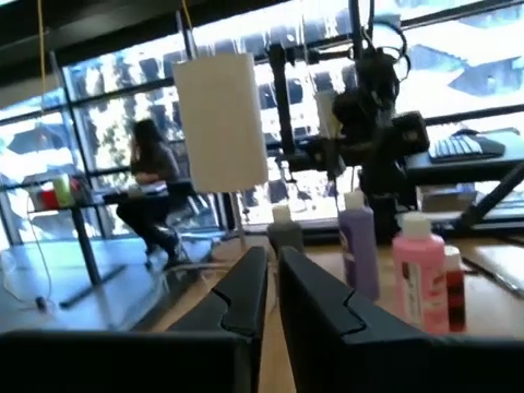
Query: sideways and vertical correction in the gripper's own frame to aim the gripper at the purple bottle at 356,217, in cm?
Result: The gripper should go 15.7 centimeters right and 13.8 centimeters down.
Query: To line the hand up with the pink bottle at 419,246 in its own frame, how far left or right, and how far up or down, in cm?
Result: The sideways and vertical offset from the gripper's axis to the pink bottle at 419,246 is 17.6 centimeters right and 11.2 centimeters down.
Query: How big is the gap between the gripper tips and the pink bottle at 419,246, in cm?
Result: 30.7 centimeters away.
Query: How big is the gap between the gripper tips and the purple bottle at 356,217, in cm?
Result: 41.9 centimeters away.
